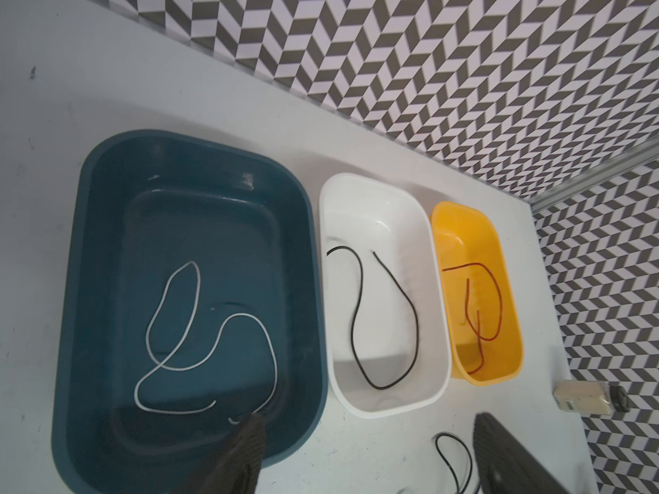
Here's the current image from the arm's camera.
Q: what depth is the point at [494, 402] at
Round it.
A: 17 inches.
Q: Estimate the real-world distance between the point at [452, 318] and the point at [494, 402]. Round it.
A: 6 inches.
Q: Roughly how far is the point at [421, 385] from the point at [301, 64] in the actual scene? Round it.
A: 18 inches.
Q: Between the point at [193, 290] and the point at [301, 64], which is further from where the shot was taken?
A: The point at [301, 64].
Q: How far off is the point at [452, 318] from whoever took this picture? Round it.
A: 17 inches.
